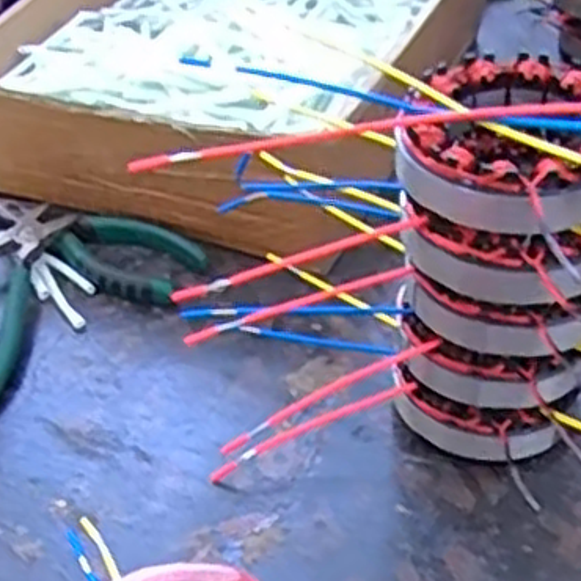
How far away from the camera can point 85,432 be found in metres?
0.475

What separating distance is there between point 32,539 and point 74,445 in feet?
0.175

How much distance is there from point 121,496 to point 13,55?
0.297 m

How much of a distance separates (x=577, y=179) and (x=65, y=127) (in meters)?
0.314

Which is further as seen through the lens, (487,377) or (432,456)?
(432,456)

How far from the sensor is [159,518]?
1.431ft

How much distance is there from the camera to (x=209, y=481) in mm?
448

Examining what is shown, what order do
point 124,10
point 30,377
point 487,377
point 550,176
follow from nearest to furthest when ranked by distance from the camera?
point 550,176, point 487,377, point 30,377, point 124,10

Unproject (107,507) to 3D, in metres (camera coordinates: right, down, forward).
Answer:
(-0.082, 0.097, 0.440)

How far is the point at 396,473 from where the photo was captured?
451 millimetres

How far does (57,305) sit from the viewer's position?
544mm

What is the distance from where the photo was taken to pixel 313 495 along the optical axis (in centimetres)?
44.4

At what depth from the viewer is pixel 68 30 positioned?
2.068ft

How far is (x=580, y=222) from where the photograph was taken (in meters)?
0.347

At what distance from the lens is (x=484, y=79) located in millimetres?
388

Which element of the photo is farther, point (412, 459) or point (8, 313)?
point (8, 313)

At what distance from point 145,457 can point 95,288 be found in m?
0.125

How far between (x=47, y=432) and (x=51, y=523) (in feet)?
0.181

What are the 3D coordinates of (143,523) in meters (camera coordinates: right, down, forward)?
(-0.065, 0.103, 0.435)

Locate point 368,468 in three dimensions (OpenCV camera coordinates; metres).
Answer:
(0.036, 0.082, 0.454)

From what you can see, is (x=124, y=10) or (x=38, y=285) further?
(x=124, y=10)

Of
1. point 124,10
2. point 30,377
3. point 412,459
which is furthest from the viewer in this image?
point 124,10

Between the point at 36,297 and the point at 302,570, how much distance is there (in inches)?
8.83
